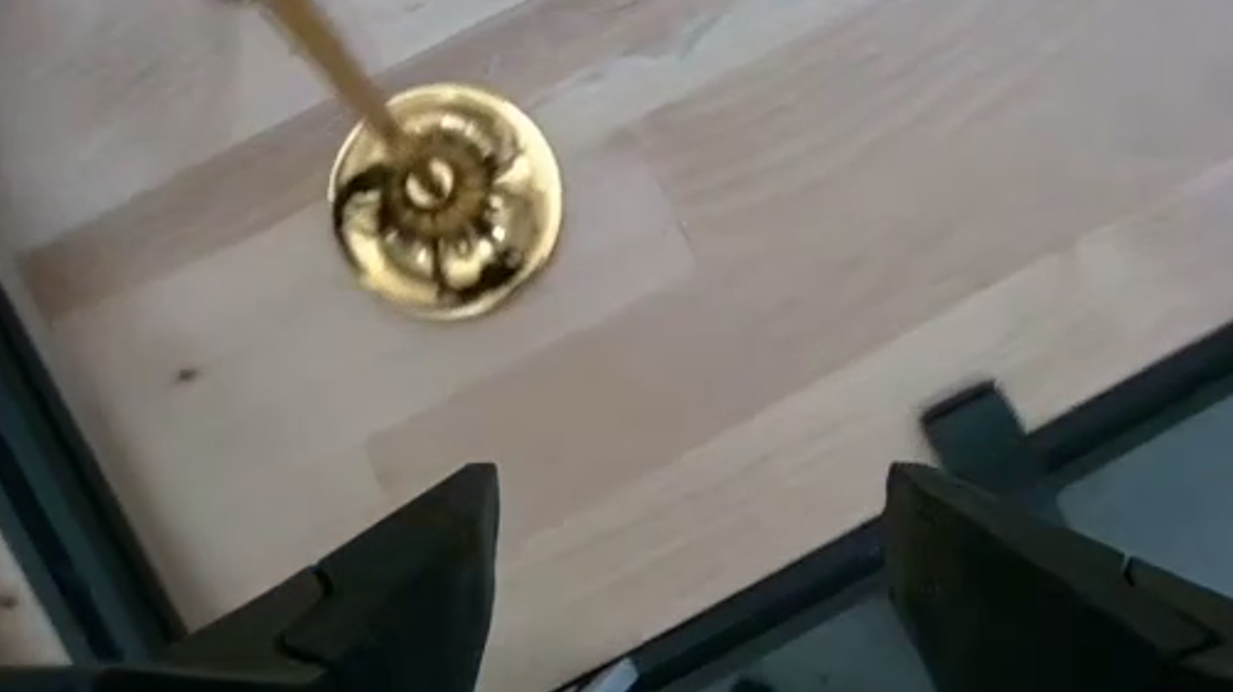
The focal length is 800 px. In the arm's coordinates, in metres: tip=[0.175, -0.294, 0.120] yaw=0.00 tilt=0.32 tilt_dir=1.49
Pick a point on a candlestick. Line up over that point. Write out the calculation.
Candlestick: at (441, 198)
Where the gripper would land: (633, 397)
Error right in the picture ≈ -0.057 m
Error up in the picture ≈ 0.060 m
Picture right, in the arm's axes = (cos(yaw), sin(yaw)) = (cos(0.00), sin(0.00)) = (1.000, 0.000)
Picture up, in the arm's axes = (-sin(yaw), cos(yaw)) = (0.000, 1.000)
Move = error right * picture right + error up * picture up = -0.057 * (1.000, 0.000) + 0.060 * (0.000, 1.000) = (-0.057, 0.060) m
Target = tip + move = (0.175, -0.294) + (-0.057, 0.060) = (0.118, -0.234) m
Length of the move = sqrt((-0.057)^2 + 0.060^2) = 0.083 m
Already lined up (within 0.02 m)? 0.083 >= 0.02, so no
